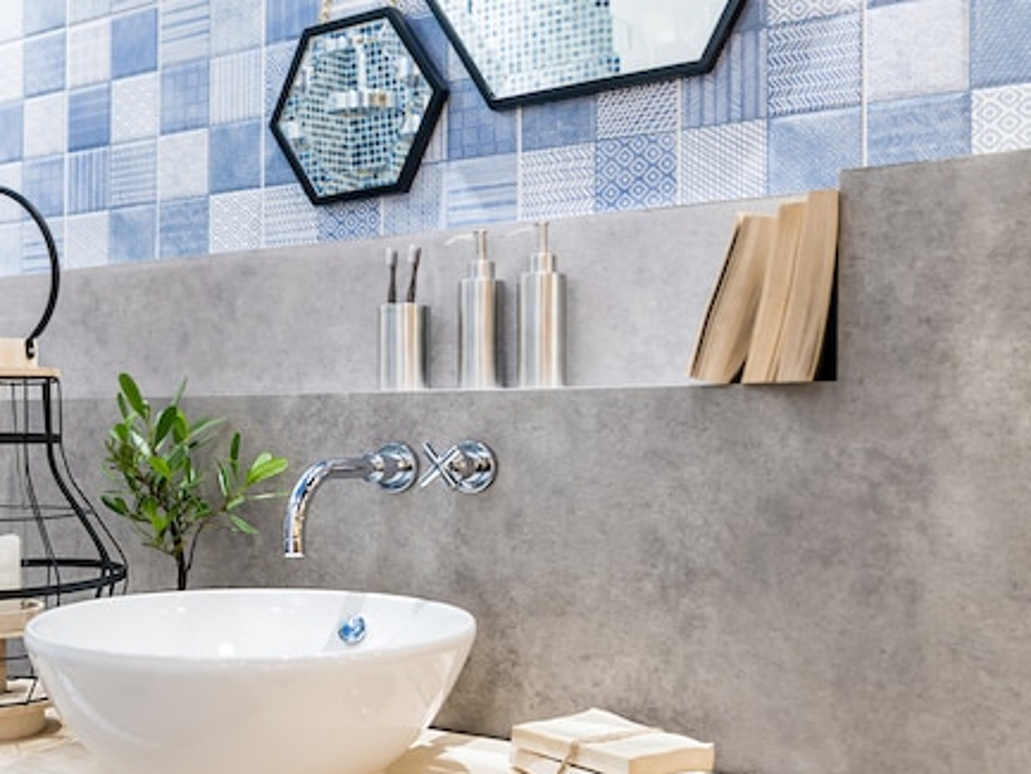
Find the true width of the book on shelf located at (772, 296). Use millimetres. 106 mm
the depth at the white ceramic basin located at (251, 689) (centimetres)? 157.9 cm
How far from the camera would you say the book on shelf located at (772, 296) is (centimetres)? 171.7 cm
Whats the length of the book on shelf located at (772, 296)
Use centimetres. 18.8 cm
